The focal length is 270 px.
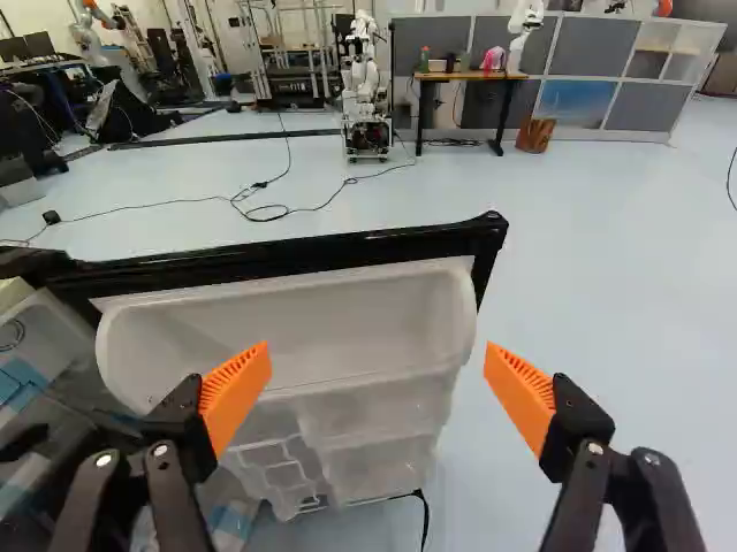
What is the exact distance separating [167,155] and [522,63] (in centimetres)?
412.0

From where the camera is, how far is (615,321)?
48.99 inches

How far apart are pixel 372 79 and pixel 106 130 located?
381.7cm

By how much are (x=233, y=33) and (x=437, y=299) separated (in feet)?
33.27

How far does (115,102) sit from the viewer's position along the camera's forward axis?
11.466 feet

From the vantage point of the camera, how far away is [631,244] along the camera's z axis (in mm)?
1695

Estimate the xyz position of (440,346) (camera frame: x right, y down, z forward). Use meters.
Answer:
(0.077, 0.076, 0.354)

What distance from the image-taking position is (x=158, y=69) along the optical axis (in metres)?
5.65

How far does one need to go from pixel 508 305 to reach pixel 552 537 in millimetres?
1374

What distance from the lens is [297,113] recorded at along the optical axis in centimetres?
475.6

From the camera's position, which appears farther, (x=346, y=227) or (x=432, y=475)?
(x=346, y=227)

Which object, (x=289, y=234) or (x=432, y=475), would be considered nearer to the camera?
(x=432, y=475)

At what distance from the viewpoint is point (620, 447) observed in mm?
856

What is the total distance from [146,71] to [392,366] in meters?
8.49

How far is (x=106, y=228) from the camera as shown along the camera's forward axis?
1975mm

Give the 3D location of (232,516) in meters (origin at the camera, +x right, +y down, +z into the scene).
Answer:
(-0.372, 0.575, 0.677)

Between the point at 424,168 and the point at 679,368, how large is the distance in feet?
7.76

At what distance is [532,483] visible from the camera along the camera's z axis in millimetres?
787

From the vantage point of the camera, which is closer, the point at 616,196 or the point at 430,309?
the point at 430,309

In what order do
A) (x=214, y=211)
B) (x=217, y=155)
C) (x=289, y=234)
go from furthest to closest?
(x=217, y=155)
(x=214, y=211)
(x=289, y=234)

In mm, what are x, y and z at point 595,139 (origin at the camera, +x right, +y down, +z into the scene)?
(2617, -1804, 3287)

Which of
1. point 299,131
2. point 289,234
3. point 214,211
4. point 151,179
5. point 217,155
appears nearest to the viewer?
point 289,234

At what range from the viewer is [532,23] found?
2.16m
